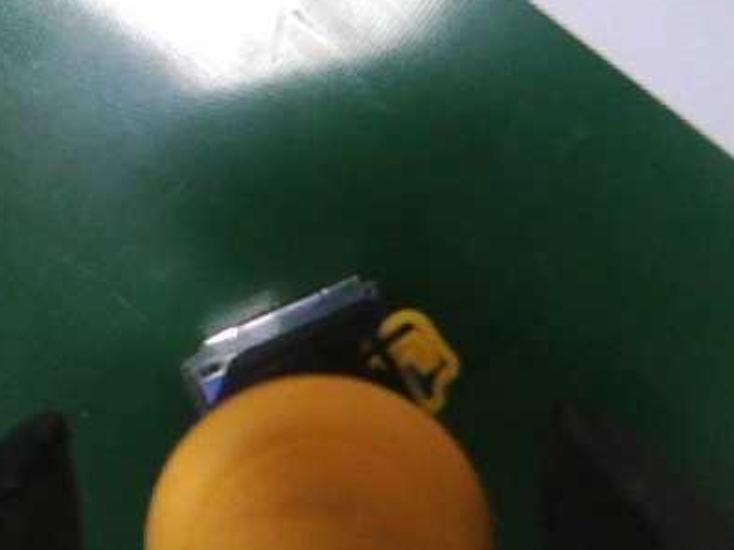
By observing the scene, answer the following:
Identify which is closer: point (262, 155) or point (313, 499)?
point (313, 499)

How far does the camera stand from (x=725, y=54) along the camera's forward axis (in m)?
0.230

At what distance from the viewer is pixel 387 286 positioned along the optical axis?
169 millimetres

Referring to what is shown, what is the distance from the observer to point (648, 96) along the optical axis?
6.57 inches

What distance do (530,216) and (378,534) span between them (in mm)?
81

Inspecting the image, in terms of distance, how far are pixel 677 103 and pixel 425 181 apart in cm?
9.4

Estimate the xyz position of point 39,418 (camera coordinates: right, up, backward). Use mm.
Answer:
(-40, -18, -110)

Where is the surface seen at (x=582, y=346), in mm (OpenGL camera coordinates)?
(40, -13, -173)

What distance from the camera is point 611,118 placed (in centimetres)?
16.7

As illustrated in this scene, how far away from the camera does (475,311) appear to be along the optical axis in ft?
0.560

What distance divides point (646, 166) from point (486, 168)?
2.9 centimetres

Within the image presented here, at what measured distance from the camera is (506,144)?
16.6 cm

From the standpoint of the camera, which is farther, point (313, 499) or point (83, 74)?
point (83, 74)

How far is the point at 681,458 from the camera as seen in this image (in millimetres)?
177

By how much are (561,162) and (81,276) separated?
91mm

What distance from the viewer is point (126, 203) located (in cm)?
16.3

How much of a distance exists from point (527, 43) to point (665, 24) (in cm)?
8.0

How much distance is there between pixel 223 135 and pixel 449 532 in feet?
0.280

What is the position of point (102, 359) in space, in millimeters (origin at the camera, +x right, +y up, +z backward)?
(-49, -16, -167)

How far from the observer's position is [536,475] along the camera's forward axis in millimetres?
176

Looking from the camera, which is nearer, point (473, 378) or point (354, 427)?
point (354, 427)
